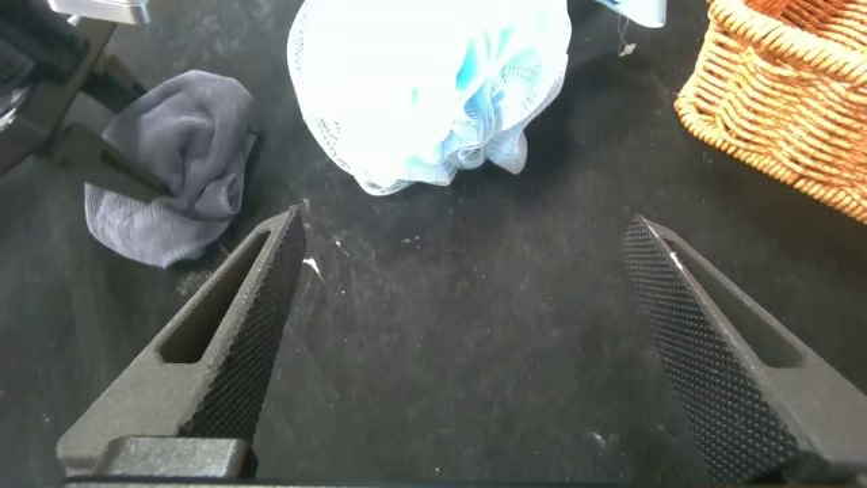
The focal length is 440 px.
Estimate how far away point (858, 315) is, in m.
0.167
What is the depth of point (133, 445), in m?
0.062
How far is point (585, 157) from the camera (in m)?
0.229
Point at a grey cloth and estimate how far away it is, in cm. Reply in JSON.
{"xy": [179, 130], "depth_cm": 27.0}
